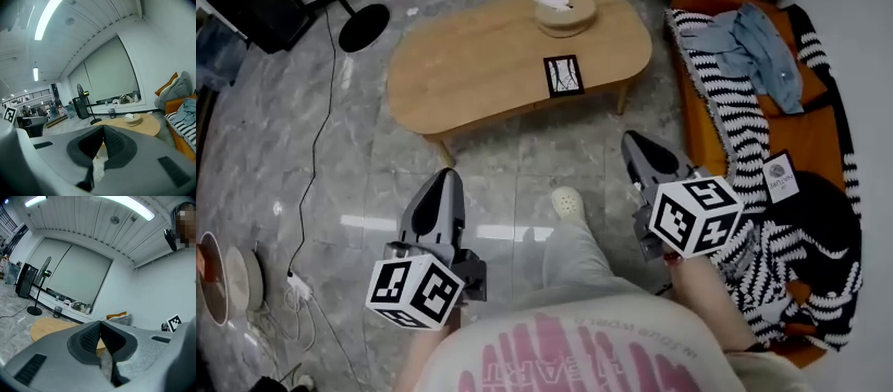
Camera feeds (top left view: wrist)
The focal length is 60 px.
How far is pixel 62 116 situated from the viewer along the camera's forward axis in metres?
3.479

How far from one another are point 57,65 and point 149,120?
3734 mm

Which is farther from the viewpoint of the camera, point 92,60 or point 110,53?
point 92,60

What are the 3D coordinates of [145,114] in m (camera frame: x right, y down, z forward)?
(0.684, 0.249, 0.670)

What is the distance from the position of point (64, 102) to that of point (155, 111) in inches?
213.87

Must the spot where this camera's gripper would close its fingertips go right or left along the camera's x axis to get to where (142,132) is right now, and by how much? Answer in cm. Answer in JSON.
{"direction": "right", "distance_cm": 44.4}

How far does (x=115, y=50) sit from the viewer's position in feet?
4.890

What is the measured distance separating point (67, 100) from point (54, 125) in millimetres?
1808

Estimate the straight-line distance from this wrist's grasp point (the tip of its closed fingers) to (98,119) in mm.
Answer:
1968

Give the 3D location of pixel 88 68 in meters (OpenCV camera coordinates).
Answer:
(-0.431, -1.262, 2.301)

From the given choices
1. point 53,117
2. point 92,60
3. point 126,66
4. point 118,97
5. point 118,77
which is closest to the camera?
point 126,66

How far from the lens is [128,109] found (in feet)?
5.143

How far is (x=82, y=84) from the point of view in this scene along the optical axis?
2765 mm

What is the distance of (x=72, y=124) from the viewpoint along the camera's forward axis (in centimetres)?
229.8

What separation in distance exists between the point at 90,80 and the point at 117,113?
1690mm

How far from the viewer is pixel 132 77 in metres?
1.479

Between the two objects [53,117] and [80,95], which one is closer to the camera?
[80,95]

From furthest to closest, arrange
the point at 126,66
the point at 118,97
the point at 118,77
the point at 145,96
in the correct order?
the point at 118,97, the point at 118,77, the point at 126,66, the point at 145,96

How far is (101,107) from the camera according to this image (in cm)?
226.7

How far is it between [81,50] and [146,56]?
2.337 meters

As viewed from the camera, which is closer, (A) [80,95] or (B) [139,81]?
(B) [139,81]

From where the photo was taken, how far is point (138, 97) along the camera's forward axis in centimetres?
137.9

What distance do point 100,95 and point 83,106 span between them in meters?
0.932

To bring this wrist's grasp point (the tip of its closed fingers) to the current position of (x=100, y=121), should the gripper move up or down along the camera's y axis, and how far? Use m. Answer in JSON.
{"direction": "down", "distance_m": 0.385}

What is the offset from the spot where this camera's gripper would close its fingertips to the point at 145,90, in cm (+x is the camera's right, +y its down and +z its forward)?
(119.1, -23.8, 106.5)

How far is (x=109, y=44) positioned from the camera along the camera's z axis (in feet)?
5.036

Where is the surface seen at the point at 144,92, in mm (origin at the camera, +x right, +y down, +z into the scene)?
(1177, -149, 1200)
